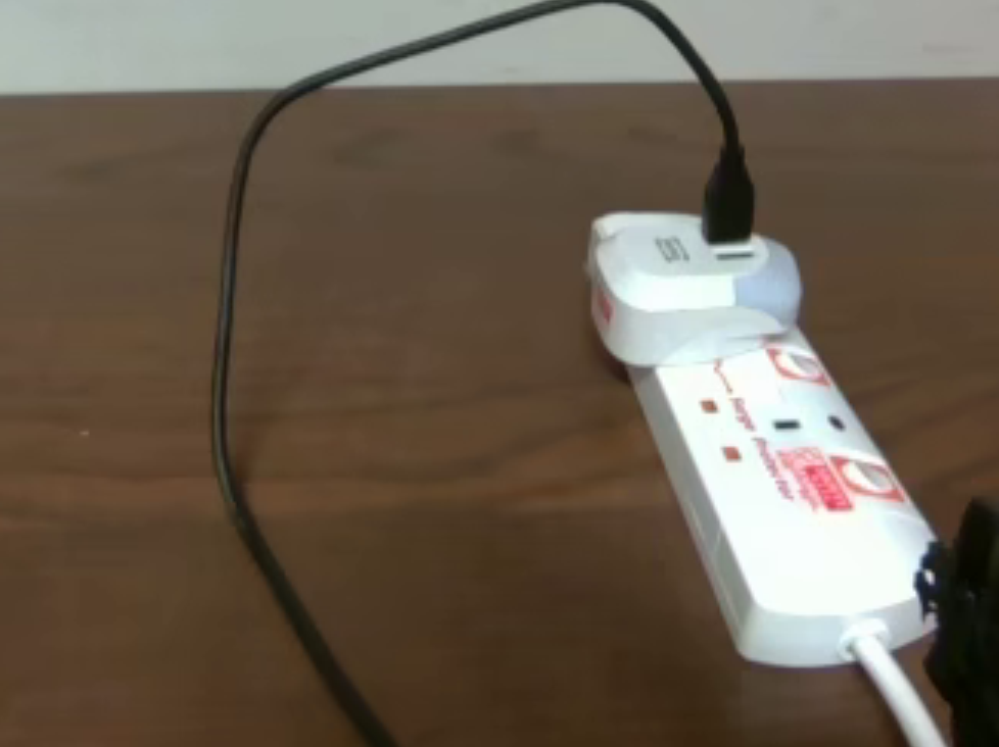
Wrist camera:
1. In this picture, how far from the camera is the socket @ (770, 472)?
11.7in
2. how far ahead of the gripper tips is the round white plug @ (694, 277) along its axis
9.1in
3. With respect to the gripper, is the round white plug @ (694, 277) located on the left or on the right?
right
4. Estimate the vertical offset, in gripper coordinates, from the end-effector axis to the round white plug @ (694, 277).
3.2in down
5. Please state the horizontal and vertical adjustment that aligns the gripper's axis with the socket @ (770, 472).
4.1in right and 4.6in down
